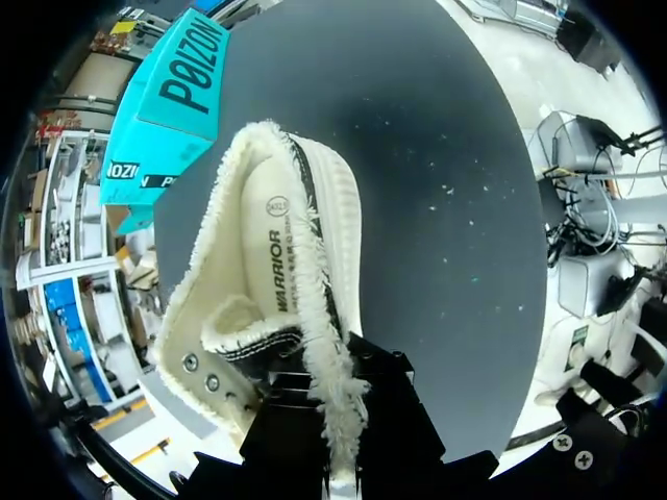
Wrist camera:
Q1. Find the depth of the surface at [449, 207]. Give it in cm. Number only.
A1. 18.5

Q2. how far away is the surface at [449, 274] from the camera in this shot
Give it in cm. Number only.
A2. 19.0

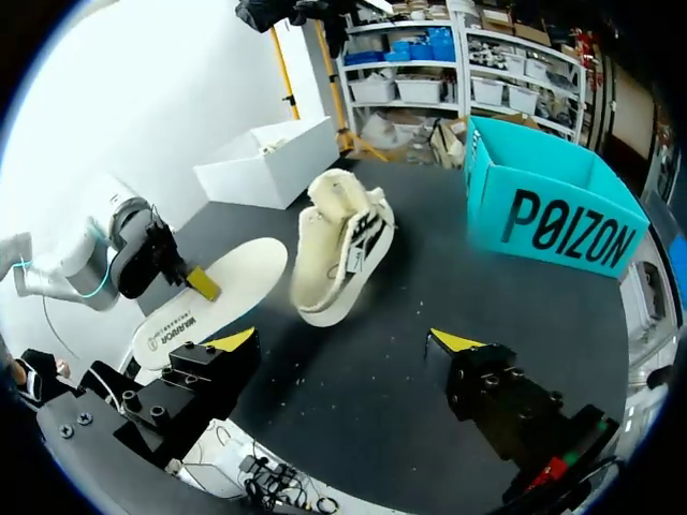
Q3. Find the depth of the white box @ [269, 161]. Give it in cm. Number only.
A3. 44.2

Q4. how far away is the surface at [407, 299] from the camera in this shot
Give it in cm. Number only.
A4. 30.7

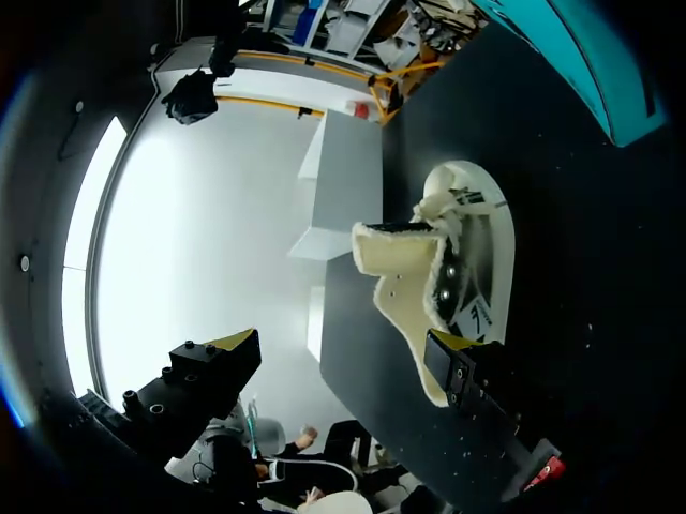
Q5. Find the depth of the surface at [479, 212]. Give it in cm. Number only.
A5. 16.5

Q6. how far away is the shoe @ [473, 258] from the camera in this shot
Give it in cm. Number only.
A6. 16.6

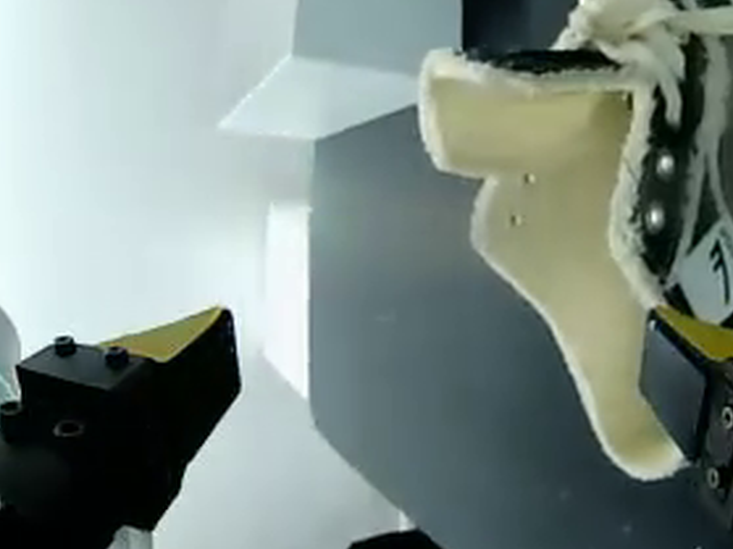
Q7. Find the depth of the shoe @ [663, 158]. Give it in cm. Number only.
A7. 15.7

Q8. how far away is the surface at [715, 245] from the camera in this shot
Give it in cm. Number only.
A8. 17.0

